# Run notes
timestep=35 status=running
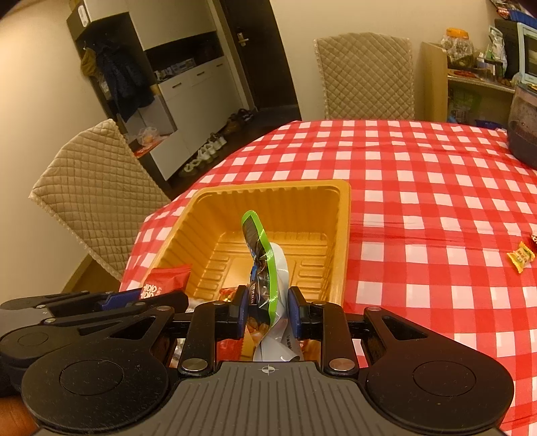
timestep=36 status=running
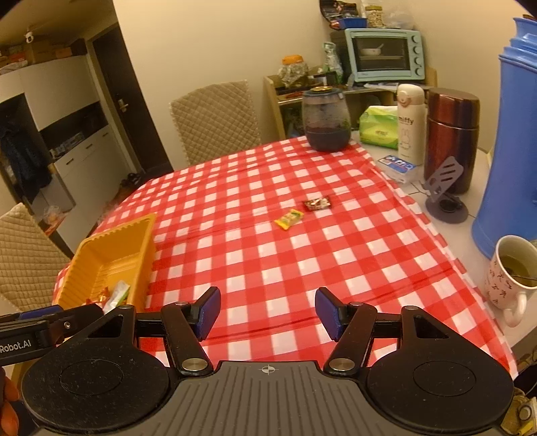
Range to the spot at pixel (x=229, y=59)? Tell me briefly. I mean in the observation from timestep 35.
8.3 feet, roughly.
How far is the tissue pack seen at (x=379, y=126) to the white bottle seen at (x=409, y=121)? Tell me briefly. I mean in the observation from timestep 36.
About 0.5 feet apart.
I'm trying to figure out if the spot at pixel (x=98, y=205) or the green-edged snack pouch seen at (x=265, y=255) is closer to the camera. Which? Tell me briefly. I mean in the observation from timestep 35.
Looks like the green-edged snack pouch seen at (x=265, y=255).
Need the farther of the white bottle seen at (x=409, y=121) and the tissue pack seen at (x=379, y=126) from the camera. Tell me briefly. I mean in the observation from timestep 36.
It would be the tissue pack.
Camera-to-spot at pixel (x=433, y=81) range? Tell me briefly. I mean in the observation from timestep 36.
Its depth is about 3.1 feet.
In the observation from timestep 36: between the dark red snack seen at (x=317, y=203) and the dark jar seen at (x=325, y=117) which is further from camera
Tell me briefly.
That would be the dark jar.
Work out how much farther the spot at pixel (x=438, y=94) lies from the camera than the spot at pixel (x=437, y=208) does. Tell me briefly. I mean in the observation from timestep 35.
1.5 feet, approximately.
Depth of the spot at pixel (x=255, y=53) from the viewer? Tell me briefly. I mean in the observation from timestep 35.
Estimated at 8.3 feet.
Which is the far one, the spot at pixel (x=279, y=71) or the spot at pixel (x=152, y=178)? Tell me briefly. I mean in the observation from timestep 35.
My answer is the spot at pixel (x=279, y=71).
